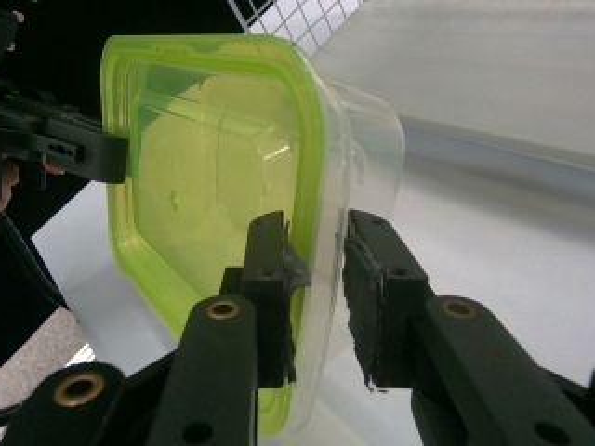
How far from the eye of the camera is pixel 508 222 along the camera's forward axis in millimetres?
248

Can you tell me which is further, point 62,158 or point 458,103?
point 458,103

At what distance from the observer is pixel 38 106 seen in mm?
212

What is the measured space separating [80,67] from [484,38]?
102.5 centimetres

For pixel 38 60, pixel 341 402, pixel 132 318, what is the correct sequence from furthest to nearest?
pixel 38 60, pixel 132 318, pixel 341 402

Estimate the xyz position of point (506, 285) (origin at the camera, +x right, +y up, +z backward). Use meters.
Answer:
(0.116, -0.034, -0.227)

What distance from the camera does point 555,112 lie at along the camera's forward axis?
0.261m

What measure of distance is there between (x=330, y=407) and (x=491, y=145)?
0.656 feet

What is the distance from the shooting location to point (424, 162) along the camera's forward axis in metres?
0.301

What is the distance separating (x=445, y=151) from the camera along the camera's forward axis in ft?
0.982

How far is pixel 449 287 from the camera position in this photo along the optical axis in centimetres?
24.0

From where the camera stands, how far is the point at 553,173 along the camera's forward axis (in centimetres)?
25.4

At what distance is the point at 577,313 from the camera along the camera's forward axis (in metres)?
0.206

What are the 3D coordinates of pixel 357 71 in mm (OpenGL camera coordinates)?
(56, 142, -379)

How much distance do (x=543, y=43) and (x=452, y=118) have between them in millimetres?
86

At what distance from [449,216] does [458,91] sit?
105 mm

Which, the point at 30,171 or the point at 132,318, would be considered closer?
the point at 30,171

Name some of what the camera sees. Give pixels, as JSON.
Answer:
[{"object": "container", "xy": [205, 158]}]
